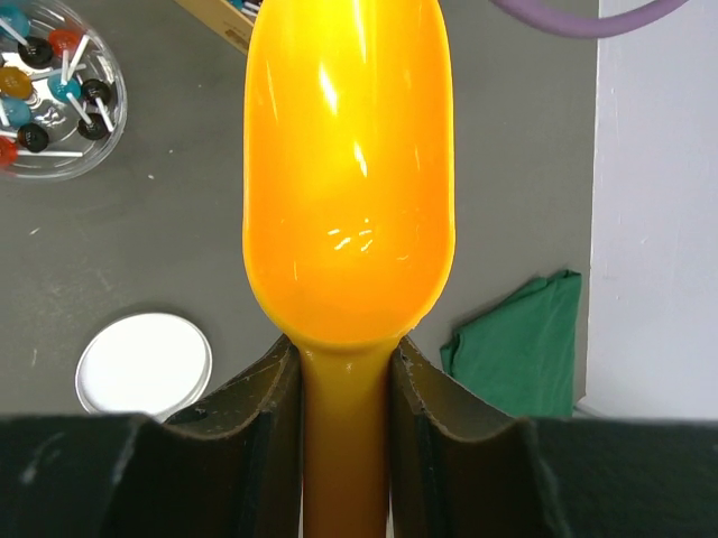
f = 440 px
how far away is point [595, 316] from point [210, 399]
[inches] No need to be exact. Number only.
27
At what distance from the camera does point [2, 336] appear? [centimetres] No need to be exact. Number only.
26
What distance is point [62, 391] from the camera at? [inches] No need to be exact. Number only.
11
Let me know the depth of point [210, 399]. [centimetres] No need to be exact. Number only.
8
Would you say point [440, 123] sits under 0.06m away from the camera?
no
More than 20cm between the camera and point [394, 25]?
no
